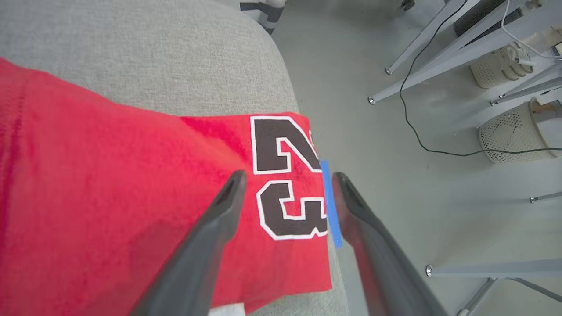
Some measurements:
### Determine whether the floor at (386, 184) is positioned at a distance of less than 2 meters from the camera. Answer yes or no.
yes

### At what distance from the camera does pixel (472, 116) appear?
around 120.4 centimeters

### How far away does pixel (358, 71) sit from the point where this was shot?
around 101.5 centimeters

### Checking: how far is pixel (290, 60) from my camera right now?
around 86.4 centimeters

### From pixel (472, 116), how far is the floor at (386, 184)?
around 83.6 centimeters

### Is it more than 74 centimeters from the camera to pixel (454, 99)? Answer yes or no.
yes

